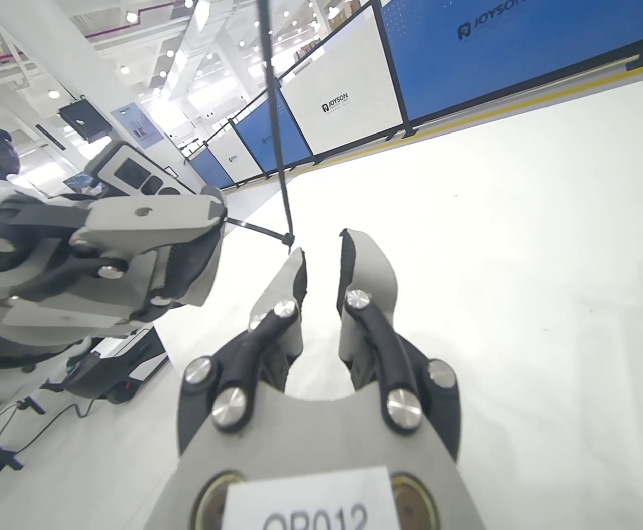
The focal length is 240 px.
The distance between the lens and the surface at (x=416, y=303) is 0.20 meters.
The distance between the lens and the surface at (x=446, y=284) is 0.20 meters.
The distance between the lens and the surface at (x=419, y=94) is 2.03 meters.
